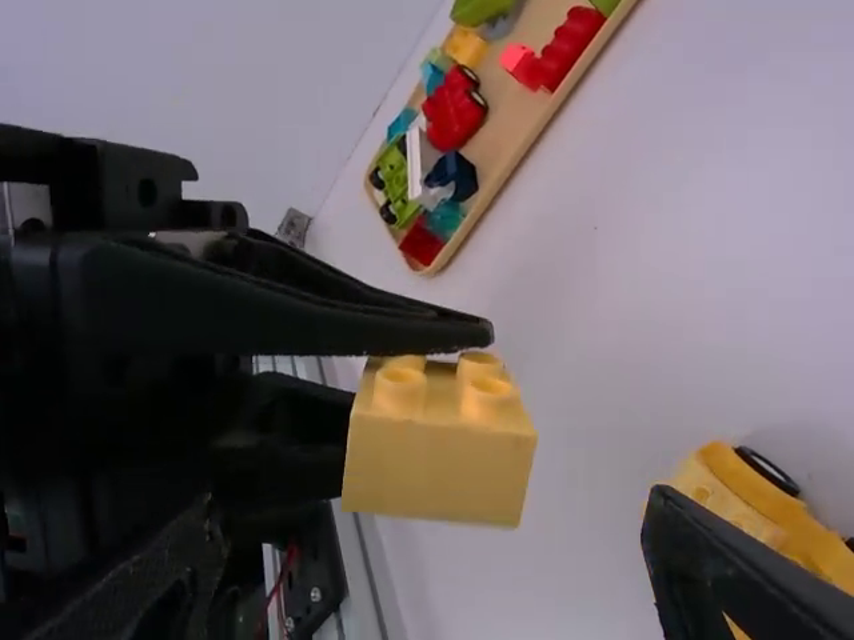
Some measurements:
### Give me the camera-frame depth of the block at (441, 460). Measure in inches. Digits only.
3.6

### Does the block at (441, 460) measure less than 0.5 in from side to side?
no

